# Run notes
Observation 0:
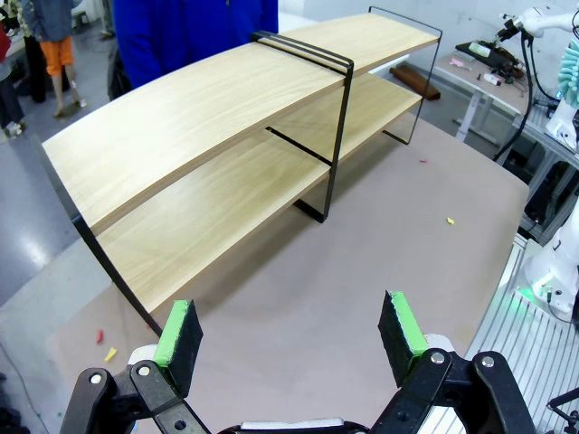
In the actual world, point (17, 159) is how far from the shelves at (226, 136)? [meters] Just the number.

2.844

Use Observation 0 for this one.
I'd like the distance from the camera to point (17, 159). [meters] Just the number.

2.059

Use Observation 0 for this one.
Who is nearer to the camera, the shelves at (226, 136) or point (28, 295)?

shelves at (226, 136)

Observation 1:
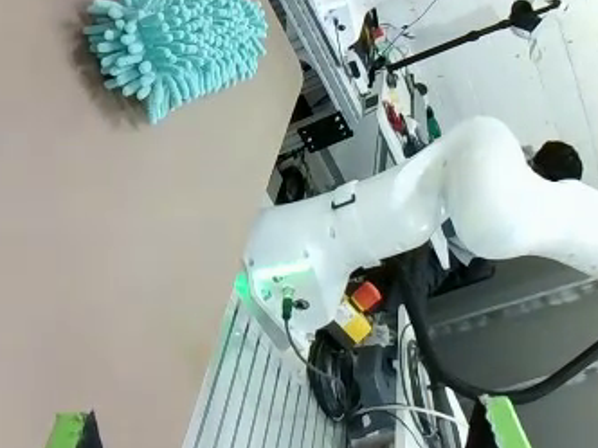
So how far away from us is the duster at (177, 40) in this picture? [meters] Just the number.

0.473

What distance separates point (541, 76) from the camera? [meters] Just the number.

3.294

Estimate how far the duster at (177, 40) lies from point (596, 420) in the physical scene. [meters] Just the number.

2.978

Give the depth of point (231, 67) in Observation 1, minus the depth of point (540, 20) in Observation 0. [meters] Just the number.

-0.517

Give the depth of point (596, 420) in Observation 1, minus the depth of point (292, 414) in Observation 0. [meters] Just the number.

2.344

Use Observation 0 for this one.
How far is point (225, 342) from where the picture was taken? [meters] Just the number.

0.534

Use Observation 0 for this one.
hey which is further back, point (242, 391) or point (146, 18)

point (146, 18)

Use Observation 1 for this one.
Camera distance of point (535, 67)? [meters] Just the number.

3.262

